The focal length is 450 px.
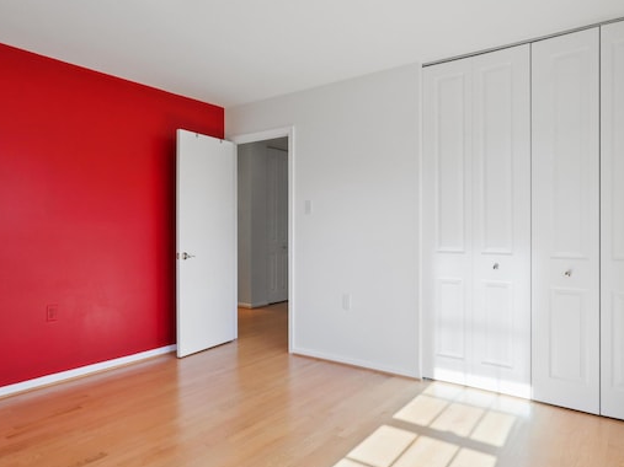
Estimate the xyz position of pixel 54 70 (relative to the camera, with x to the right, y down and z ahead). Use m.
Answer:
(-1.95, -1.23, 3.34)

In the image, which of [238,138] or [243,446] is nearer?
[243,446]

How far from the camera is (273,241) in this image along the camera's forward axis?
7119 mm

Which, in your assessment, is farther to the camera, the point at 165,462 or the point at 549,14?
the point at 549,14

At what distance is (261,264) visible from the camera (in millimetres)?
6854

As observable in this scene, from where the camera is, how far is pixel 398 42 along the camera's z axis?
3220 millimetres

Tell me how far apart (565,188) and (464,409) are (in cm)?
157

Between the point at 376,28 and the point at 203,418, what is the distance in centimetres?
270

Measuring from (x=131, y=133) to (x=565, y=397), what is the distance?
3.87m

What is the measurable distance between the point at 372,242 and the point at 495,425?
5.34ft

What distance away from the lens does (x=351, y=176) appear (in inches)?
155

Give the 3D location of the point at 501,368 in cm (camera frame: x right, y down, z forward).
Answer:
(133, 95, 328)

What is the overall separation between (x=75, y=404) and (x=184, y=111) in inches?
110

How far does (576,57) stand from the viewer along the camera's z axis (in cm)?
303

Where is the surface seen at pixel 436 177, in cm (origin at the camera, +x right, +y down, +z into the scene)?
(94, -43, 354)

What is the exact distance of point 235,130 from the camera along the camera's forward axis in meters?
4.76

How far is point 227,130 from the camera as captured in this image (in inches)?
190

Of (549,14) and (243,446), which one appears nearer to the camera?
(243,446)

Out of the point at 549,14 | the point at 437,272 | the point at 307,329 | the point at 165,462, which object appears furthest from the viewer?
the point at 307,329

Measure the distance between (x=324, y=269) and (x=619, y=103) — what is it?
2.41m

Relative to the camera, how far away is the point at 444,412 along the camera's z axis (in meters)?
2.94

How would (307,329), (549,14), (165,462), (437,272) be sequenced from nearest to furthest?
(165,462) → (549,14) → (437,272) → (307,329)

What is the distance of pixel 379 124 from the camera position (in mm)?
3787
